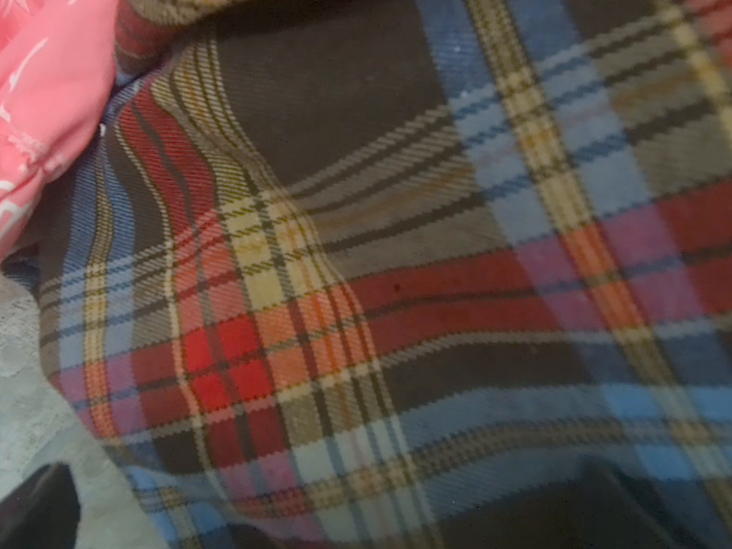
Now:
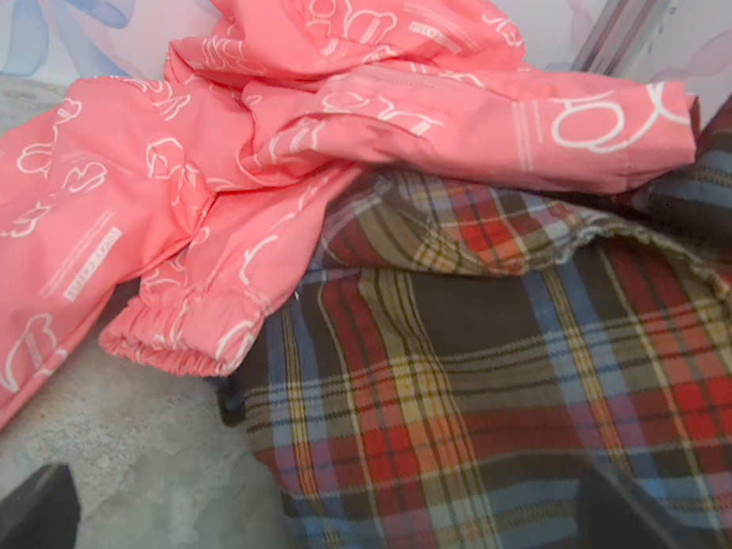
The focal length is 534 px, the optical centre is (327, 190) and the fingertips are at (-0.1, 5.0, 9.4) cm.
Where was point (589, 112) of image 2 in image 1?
out of view
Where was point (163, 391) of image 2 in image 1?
[7, 294]
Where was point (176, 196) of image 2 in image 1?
[1, 27]
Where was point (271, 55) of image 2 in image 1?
out of view
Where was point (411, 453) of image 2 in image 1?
[260, 360]
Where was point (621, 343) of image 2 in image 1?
[634, 81]
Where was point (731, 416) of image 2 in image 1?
out of view
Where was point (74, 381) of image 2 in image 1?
out of view
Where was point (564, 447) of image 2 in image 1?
[525, 330]
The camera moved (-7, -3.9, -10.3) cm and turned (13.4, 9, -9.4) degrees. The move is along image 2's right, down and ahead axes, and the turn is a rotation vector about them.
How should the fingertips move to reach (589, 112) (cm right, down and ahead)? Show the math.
Match in image 1: out of view, so can't triangulate
Depth by eye ≈ 20.6 cm
Right of the camera ≈ 10.2 cm
Down from the camera ≈ -2.8 cm
From the fingertips = (right, down, depth) - fingertips = (10.2, -2.8, 20.6) - (-0.1, 5.0, 9.4) = (10.3, -7.8, 11.2) cm
Between the fingers? no
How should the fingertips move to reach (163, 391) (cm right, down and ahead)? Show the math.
Match in image 1: (7, 294)
Lens distortion: small
Without the rotation = (7, 294) rotated by (-13.4, -9, 9.4) degrees = (-177, 380)
Disparity in x = -177 - 163 = -340 px
Pixels from centre = -177 - 327 = -504 px
Depth = (focal length × move right - pixels from centre × move ahead) / disparity = (534 × (-7) - (-504) × (-10.3)) / (-340) = (-3738 - 5191.2) / (-340) = -8929.2 / (-340) = 26.3 cm
Right of the camera ≈ -8.0 cm
Down from the camera ≈ 9.3 cm
From the fingertips = (right, down, depth) - fingertips = (-8.0, 9.3, 26.3) - (-0.1, 5.0, 9.4) = (-7.9, 4.3, 16.9) cm
Between the fingers? no
